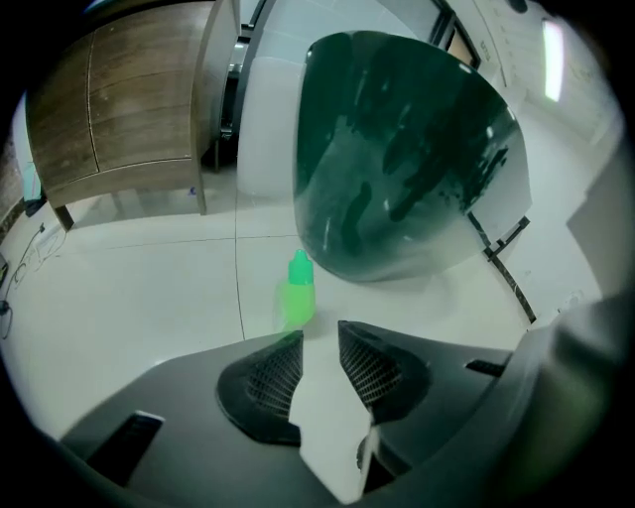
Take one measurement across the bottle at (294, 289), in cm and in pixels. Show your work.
True size ≈ 3.8 cm
Edge pixels: (283, 289), (314, 289)
Size in the image = 314 - 283 = 31 px
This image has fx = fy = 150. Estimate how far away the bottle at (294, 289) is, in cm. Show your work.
Distance from the camera = focal length * true size / size in the image = 150 * 3.8 / 31 = 18.4 cm
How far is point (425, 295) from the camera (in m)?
0.52
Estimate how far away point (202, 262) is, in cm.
34.2
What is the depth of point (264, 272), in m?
0.39
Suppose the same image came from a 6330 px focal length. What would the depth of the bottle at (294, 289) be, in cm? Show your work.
Distance from the camera = focal length * true size / size in the image = 6330 * 3.8 / 31 = 775.9 cm
